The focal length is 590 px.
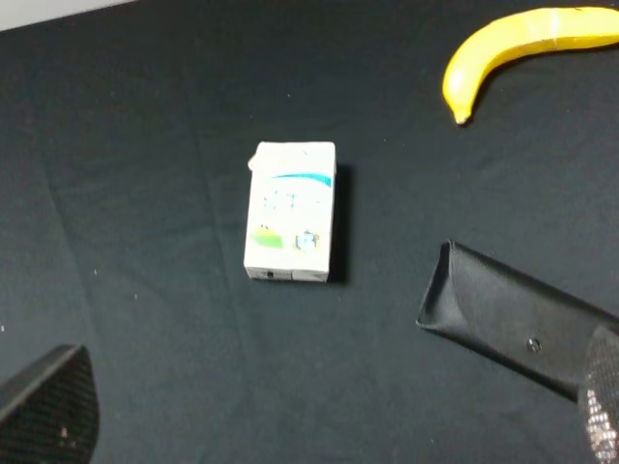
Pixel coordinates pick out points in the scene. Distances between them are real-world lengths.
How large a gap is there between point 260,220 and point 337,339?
0.372 feet

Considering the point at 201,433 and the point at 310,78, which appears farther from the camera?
the point at 310,78

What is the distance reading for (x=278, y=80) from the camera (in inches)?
21.66

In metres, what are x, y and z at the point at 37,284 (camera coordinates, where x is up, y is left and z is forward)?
(-0.047, 0.229, 0.501)

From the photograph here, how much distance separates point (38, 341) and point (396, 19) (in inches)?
16.88

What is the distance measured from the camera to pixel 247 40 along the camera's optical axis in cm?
56.7

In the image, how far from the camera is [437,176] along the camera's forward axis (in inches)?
20.16

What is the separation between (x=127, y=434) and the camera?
45.8cm

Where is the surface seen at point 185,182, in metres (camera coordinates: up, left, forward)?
(0.041, 0.110, 0.523)

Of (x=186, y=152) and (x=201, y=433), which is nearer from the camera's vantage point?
(x=201, y=433)

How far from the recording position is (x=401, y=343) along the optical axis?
469 millimetres

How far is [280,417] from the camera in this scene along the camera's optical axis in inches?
17.95

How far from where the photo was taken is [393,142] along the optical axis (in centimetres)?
52.4

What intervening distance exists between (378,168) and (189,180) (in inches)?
6.63

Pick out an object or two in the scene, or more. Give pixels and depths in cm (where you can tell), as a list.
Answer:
- banana (522, 46): 52.6 cm
- glasses case (517, 320)
- milk carton (291, 212): 46.2 cm

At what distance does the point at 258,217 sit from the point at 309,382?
13.5 cm

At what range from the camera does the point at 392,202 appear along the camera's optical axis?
50.7cm

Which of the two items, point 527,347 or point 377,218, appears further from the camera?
point 377,218
